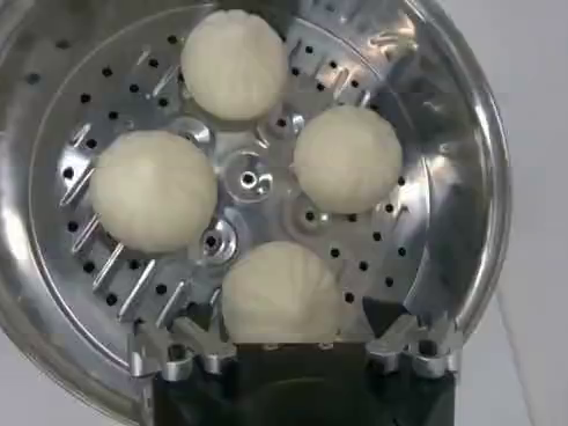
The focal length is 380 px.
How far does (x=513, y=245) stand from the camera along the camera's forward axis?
1.511ft

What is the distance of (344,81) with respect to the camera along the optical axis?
0.29 m

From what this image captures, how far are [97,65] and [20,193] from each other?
0.342ft

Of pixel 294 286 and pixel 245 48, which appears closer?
pixel 294 286

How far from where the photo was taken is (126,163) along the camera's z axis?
199mm

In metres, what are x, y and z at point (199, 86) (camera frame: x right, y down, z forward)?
(-0.055, -0.082, 0.244)

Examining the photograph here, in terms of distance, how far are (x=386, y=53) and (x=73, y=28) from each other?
21.0cm

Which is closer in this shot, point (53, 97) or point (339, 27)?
point (53, 97)

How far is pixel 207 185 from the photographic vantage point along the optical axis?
0.706 feet

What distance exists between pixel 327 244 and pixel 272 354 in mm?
146

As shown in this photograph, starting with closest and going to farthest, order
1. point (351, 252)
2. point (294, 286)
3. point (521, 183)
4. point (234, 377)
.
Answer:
point (234, 377) → point (294, 286) → point (351, 252) → point (521, 183)

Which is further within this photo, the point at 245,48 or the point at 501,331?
the point at 501,331

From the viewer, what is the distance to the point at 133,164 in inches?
7.82

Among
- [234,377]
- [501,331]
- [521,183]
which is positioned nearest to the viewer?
[234,377]

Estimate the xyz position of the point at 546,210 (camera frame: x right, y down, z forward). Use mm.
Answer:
(331, -3, 482)

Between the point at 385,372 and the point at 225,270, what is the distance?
0.14m

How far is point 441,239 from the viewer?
26.0cm

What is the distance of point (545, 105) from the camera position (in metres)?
0.52

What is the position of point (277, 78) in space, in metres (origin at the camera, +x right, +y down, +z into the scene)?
(-0.005, -0.087, 0.246)

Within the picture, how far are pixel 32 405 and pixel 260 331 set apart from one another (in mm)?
277

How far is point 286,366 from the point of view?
126mm

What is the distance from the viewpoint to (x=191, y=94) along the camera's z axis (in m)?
0.26

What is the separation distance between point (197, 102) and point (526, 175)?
0.44 meters
